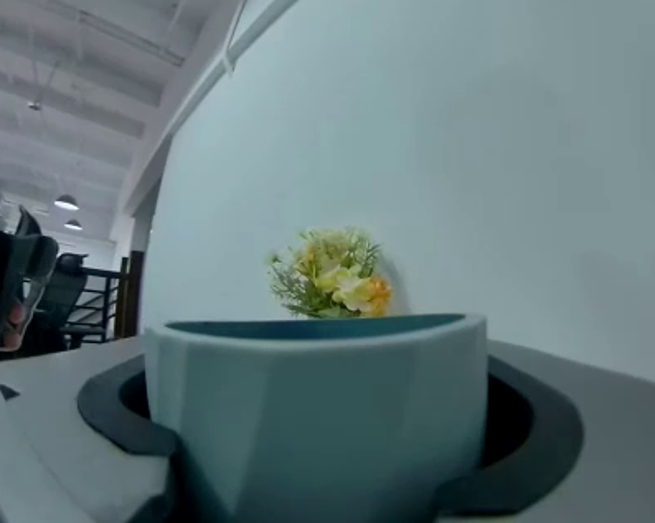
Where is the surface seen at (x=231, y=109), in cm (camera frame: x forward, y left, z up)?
(87.3, 41.1, 62.4)

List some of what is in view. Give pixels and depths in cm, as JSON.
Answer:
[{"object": "flowers", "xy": [332, 271], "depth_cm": 31.8}]

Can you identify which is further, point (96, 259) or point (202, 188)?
point (96, 259)

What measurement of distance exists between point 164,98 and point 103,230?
214.34 inches

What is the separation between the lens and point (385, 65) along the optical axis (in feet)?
1.28

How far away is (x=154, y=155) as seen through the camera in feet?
6.41

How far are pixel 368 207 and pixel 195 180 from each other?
3.142ft

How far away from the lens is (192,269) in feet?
2.94

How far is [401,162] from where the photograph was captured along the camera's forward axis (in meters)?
0.37

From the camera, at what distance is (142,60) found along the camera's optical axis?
207.8cm

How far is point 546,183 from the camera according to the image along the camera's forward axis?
23.4cm

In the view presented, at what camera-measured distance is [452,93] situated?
1.009ft

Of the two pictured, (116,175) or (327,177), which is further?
(116,175)

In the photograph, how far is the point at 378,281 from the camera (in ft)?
1.07

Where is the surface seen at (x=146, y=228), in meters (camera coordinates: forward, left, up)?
(4.434, 3.738, 0.517)

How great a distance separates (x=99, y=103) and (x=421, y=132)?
17.389 ft

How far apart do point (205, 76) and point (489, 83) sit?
5.008ft

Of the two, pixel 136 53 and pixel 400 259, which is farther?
pixel 136 53
